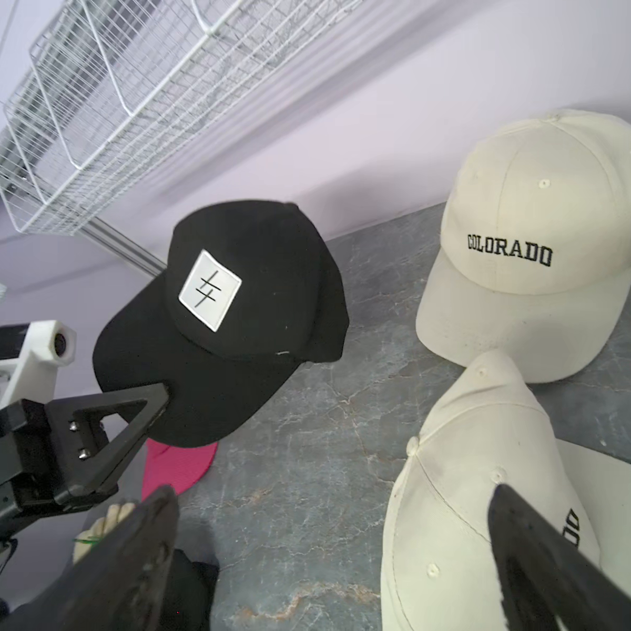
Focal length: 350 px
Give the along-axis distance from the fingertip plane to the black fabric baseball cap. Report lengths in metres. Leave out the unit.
0.181
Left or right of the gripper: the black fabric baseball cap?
left
